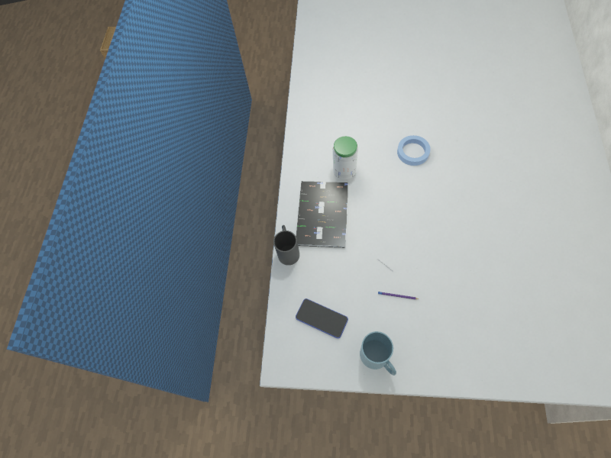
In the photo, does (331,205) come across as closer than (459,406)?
Yes

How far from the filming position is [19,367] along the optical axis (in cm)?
202.4

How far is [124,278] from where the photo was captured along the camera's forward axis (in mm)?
1138

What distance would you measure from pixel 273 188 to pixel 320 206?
0.96 metres

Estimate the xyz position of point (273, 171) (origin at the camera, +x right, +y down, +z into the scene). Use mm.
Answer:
(-171, -311, 2387)

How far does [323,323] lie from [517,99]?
1047 millimetres

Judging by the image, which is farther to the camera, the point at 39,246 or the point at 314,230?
the point at 39,246

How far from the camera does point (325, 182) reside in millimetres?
1447

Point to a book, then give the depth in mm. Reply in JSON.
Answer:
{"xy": [322, 214], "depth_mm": 1397}

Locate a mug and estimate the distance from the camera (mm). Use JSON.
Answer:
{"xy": [285, 244], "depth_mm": 1362}

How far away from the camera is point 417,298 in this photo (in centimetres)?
127.2

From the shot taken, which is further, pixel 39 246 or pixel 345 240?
pixel 39 246

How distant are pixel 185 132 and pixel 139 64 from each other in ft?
1.23

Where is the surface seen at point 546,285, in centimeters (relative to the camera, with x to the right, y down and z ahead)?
(69.1, 16.3, 126.8)

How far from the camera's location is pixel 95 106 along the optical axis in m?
1.00

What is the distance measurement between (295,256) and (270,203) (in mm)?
1025

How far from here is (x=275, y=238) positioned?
50.17 inches

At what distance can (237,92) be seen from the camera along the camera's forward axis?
2270 millimetres

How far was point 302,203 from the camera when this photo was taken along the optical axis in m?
1.42
